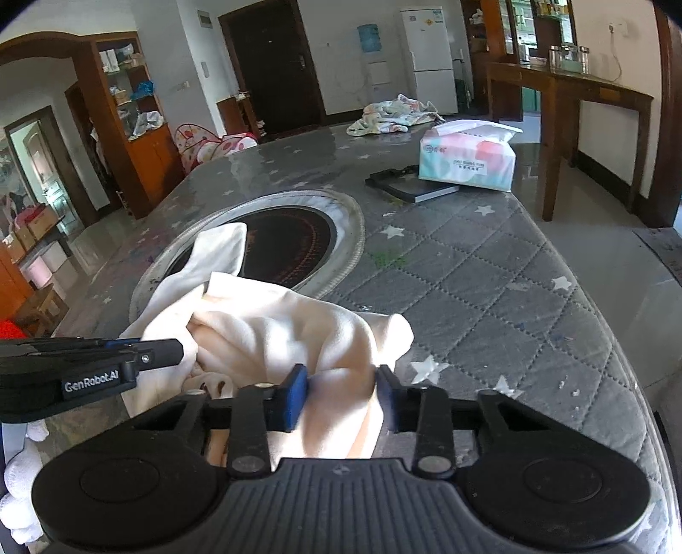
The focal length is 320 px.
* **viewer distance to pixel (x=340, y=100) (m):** 3.59
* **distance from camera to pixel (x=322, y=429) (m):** 0.13
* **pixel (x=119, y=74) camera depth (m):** 2.12
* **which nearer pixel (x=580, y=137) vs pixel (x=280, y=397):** pixel (x=280, y=397)
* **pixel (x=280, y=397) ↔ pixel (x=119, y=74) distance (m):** 3.89
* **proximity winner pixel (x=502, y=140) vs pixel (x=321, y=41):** pixel (x=502, y=140)
